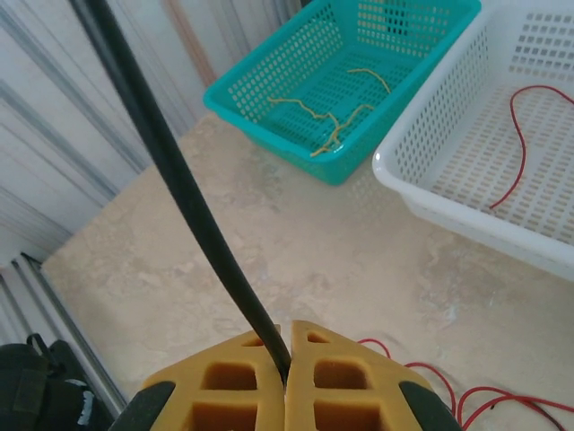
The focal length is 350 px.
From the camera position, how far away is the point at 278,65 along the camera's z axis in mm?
594

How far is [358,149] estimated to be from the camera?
1.484ft

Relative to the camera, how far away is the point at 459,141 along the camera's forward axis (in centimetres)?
48.1

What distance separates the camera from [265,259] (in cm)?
47.2

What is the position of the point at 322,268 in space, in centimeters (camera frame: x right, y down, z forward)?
(4.7, 6.8, 44.3)

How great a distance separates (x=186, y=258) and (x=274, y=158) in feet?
0.678

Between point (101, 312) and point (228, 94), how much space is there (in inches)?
14.62

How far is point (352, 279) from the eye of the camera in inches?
16.70

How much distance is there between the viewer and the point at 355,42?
0.657m

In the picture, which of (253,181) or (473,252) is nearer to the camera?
(473,252)

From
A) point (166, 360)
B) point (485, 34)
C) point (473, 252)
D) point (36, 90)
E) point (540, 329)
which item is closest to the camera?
point (540, 329)

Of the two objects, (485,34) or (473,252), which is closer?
(473,252)

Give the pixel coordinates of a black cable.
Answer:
[179, 180]

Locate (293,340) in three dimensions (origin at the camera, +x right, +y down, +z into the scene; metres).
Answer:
(0.002, 0.029, 0.080)

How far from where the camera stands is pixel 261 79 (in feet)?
1.915

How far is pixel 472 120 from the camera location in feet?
1.623

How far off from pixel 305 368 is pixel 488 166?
0.469m

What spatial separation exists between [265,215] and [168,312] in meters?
0.185
